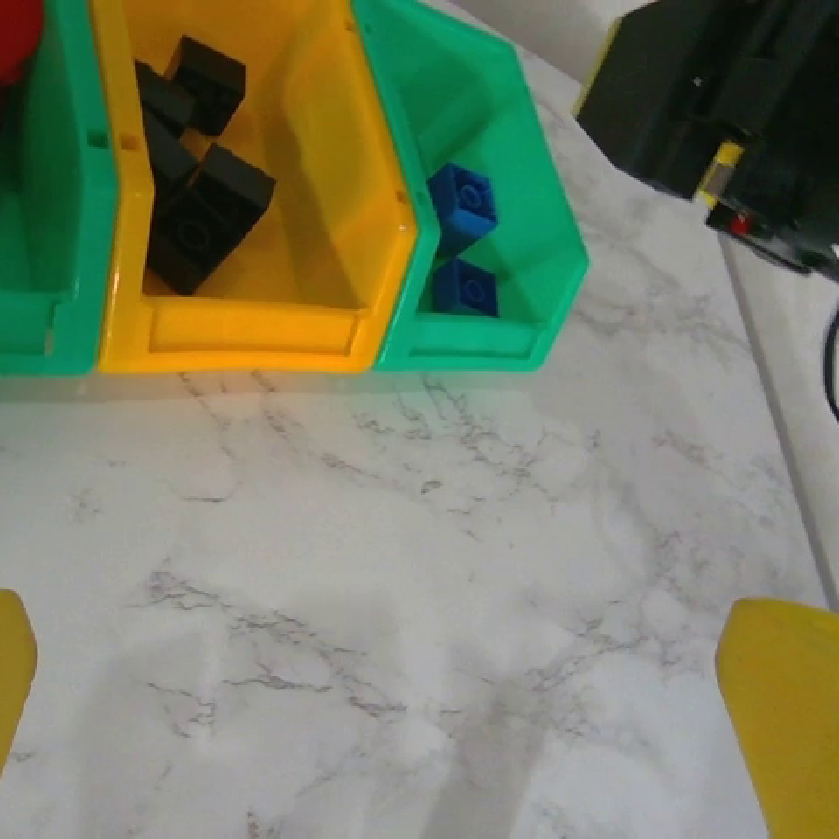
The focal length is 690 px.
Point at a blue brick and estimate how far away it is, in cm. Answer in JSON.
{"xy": [462, 193], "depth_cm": 37.0}
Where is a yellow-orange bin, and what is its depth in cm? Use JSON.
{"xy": [348, 252], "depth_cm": 29.5}
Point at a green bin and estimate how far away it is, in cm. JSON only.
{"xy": [458, 104], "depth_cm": 39.6}
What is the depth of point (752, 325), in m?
0.668
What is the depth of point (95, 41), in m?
0.223
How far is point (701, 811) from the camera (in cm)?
38.4
